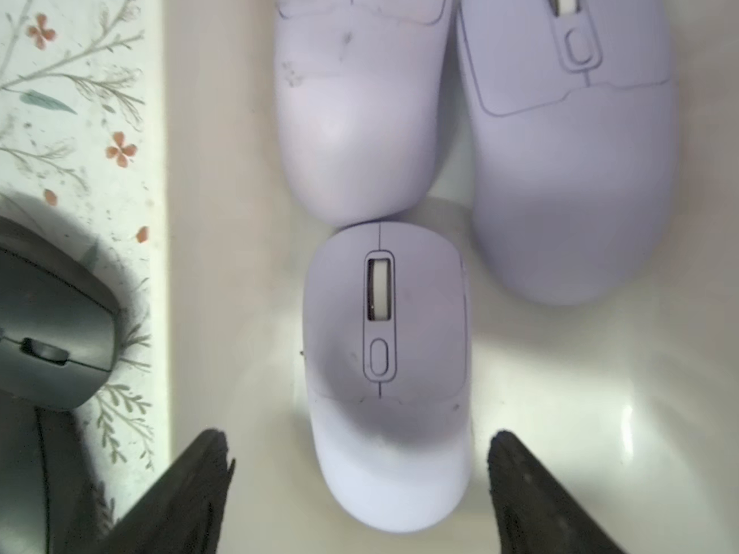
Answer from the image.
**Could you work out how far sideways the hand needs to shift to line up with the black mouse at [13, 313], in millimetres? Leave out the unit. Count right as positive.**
-139

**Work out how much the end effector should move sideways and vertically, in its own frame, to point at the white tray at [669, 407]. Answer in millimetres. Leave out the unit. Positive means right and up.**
+116, -28

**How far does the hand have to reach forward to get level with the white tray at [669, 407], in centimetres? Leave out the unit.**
3.9

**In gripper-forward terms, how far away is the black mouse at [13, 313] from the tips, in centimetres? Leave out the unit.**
6.1

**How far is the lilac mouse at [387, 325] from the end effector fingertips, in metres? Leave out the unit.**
0.035

